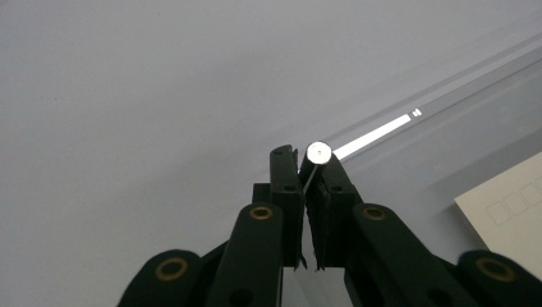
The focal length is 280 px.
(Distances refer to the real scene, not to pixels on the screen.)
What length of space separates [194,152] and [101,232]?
61mm

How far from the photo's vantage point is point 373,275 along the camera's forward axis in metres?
0.061

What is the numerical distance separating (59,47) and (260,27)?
0.141 m

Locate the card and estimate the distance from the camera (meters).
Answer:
(510,211), 0.140 meters

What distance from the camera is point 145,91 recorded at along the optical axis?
0.175 meters

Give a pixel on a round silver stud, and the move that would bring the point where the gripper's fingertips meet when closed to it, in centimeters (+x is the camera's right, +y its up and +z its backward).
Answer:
(317, 152), offset (0.5, 0.8, 2.7)

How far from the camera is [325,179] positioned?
86mm

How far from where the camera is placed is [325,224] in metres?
0.080

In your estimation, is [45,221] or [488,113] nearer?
[45,221]

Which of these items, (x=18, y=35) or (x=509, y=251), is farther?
(x=18, y=35)

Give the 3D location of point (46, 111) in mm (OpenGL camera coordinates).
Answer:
(-139, 26, -170)

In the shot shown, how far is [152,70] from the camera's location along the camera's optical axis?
0.596 feet

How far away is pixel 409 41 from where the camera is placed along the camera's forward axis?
0.188m

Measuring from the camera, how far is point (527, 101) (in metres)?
0.167

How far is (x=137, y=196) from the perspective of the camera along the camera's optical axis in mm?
147

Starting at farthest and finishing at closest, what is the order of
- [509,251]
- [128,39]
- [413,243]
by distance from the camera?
[128,39] > [509,251] > [413,243]

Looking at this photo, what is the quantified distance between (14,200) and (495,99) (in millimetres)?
281

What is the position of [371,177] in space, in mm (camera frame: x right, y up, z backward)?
(54, -13, -149)

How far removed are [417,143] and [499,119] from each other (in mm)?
54
